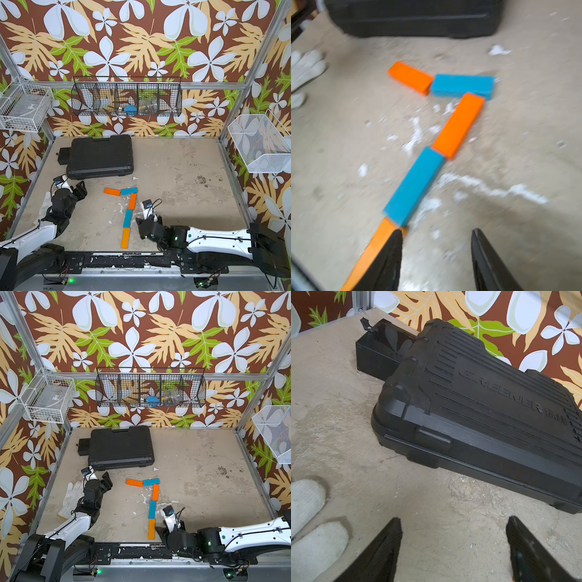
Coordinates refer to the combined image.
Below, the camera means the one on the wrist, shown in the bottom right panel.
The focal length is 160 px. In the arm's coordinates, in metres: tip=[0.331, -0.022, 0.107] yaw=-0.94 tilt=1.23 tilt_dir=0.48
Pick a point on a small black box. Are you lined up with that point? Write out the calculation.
Small black box: at (376, 354)
Spot straight below the gripper: (417, 552)
Offset right in the image ≈ -0.109 m
Offset up in the image ≈ 0.223 m
Image right, in the arm's axes = (cos(yaw), sin(yaw)) = (cos(-0.94), sin(-0.94)) = (0.590, -0.808)
Image up, in the arm's axes = (-sin(yaw), cos(yaw)) = (0.808, 0.590)
Move = offset right × image right + offset up × image up = -0.109 × (0.590, -0.808) + 0.223 × (0.808, 0.590) = (0.116, 0.220) m
Goal = tip + move = (0.331, -0.022) + (0.116, 0.220) = (0.447, 0.198) m
Distance to move = √(0.116² + 0.220²) = 0.249 m
Lined up (within 0.02 m)? 0.249 ≥ 0.02, so no
